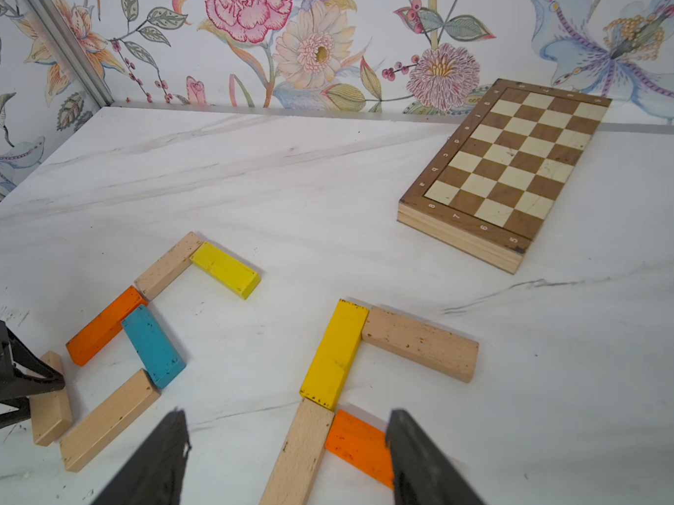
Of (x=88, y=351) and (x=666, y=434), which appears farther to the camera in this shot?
(x=88, y=351)

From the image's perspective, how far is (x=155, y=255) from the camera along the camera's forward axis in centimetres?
39.8

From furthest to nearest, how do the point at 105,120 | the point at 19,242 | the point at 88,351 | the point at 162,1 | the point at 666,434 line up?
the point at 105,120
the point at 162,1
the point at 19,242
the point at 88,351
the point at 666,434

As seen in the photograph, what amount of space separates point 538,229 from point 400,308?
13.8 centimetres

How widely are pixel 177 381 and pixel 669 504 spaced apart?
1.195ft

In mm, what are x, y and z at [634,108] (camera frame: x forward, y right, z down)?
(459, 351, -162)

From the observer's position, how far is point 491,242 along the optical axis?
331mm

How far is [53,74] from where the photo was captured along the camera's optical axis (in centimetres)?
58.6

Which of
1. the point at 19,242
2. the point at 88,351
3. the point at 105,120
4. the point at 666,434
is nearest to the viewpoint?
the point at 666,434

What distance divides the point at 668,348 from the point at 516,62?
13.31 inches

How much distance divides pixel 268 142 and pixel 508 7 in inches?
13.32

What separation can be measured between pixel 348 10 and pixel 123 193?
418 mm

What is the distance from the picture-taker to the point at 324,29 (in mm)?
478

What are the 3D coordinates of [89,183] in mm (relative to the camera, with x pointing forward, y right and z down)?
(499, -421, -109)

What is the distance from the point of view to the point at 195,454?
0.27 meters

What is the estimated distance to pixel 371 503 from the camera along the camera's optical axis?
24.8 cm

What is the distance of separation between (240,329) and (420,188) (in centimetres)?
23.9

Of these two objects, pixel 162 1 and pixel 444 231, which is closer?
pixel 444 231

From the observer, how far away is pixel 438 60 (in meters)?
0.48

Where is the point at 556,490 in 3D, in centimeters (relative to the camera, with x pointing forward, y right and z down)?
(25.1, 14.2, 14.8)

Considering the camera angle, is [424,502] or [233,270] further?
[233,270]

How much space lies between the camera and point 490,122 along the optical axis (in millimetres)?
422

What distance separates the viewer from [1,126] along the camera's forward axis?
20.61 inches
